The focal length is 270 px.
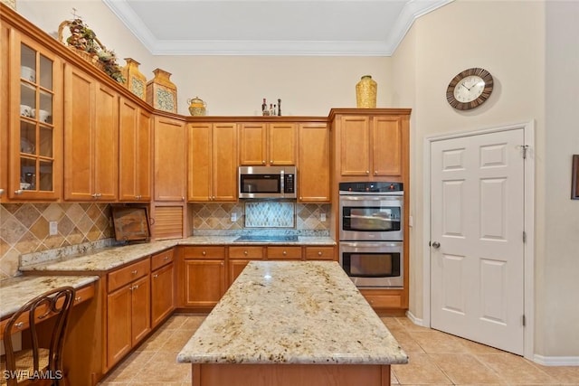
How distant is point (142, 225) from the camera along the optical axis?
3.16 m

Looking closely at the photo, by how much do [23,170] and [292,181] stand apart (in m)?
2.53

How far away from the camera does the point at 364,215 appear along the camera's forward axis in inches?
128

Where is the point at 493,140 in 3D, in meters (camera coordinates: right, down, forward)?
(1.98, -0.51, 2.57)

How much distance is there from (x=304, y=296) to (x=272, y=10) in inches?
130

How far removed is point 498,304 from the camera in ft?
8.41

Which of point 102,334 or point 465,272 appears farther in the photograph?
point 465,272

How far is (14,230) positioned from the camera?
1.98 m

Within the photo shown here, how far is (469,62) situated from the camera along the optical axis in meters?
2.75

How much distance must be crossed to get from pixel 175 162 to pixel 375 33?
324 centimetres

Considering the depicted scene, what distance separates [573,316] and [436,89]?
247 centimetres

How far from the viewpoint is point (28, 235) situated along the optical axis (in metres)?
2.08

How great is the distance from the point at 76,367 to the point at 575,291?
4.15 metres

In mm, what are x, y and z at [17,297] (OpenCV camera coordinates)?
(-1610, 622, 1572)

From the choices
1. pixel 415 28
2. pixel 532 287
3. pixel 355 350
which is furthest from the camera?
pixel 415 28

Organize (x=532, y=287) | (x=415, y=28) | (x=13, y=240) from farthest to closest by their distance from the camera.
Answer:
(x=415, y=28) > (x=532, y=287) > (x=13, y=240)

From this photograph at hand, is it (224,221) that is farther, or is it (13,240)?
(224,221)

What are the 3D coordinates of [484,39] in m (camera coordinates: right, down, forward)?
(1.95, -1.54, 2.66)

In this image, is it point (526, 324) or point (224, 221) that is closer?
point (526, 324)

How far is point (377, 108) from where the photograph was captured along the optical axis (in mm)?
3619

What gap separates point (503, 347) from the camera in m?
2.53

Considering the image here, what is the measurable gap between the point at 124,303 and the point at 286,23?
3.64m

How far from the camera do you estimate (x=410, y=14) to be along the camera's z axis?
3152 millimetres
